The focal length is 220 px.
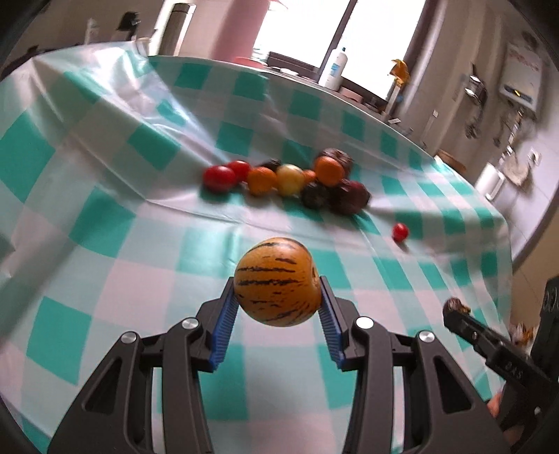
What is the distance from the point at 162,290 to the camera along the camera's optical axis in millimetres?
143

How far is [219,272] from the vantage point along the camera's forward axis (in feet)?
0.58

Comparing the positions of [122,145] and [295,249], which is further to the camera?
[122,145]

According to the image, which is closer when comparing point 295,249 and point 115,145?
point 295,249

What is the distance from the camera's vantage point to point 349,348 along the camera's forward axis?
0.07 m

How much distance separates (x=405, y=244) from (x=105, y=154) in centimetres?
44.3

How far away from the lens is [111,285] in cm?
12.5

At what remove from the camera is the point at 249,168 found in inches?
11.29

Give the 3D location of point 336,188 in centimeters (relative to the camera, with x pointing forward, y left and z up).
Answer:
(30.6, -8.5, 6.2)

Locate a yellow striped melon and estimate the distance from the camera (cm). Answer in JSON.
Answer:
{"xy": [276, 279], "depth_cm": 9.2}

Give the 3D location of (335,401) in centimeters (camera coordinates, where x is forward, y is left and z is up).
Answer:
(11.5, -4.1, -12.3)

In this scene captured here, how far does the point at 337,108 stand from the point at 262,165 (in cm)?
22.8

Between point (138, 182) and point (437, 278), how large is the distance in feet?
1.48

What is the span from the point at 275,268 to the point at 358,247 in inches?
8.33

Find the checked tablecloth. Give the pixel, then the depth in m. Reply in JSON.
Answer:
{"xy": [147, 244], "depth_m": 0.167}

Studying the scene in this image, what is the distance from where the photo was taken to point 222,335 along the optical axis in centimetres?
8.0

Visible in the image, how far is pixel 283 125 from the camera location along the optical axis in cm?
34.8

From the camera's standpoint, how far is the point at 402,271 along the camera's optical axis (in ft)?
0.88

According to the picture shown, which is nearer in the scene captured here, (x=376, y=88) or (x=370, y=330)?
(x=370, y=330)
